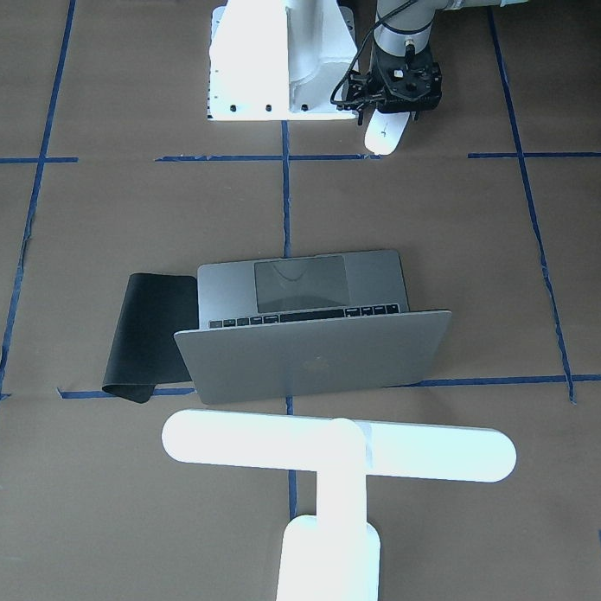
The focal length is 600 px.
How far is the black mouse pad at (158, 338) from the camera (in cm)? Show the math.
Opposite edges: (141, 404), (174, 273)
Actual size ≈ 19.8 cm
Size in the image = sqrt((174 - 141)^2 + (404 - 273)^2) = 135 px
Depth = focal length * actual size / size in the image = 600 * 19.8 / 135 = 88.0 cm
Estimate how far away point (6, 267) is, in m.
0.890
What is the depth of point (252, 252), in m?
0.923
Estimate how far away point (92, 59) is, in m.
1.069
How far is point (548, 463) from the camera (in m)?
0.810
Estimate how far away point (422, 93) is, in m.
0.801
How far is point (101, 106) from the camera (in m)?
1.020
